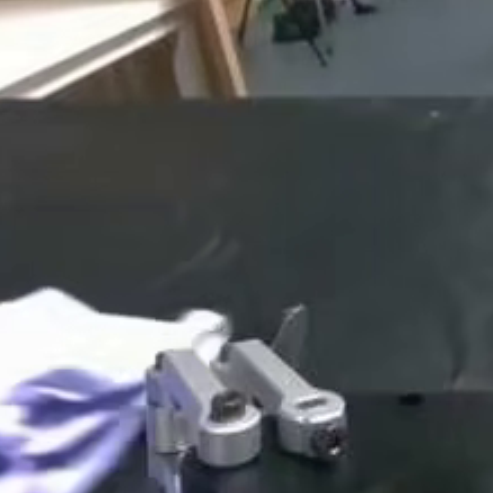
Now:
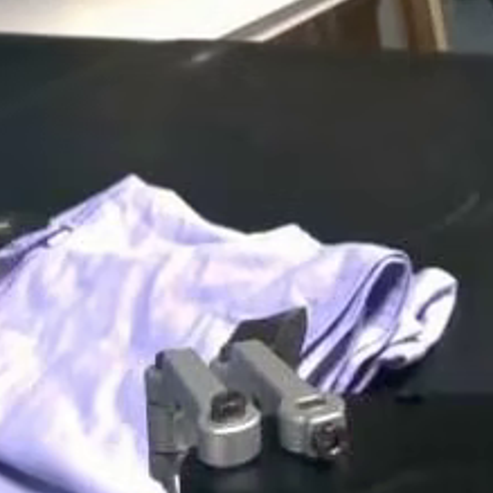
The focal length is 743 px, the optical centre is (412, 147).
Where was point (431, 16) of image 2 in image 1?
[227, 63]
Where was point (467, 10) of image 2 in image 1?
[285, 54]
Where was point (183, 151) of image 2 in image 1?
out of view
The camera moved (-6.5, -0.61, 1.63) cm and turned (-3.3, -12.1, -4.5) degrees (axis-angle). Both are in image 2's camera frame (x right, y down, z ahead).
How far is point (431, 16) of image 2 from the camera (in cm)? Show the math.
Same point in image 1: (227, 63)
Lens distortion: small
Without the rotation = (227, 63) rotated by (3.3, 12.1, 4.5) degrees = (395, 14)
Shift in x = 395 - 431 = -36 px
Pixels from centre = 395 - 412 = -17 px
Depth = (focal length * move right - pixels from centre * move ahead) / shift = (743 * (-6.5) - (-17) * 1.63) / (-36) = (-4829.5 - (-27.71)) / (-36) = -4801.79 / (-36) = 133.4 cm
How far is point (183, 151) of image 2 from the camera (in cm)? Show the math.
Same point in image 1: out of view, so can't triangulate
Depth: about 62.7 cm
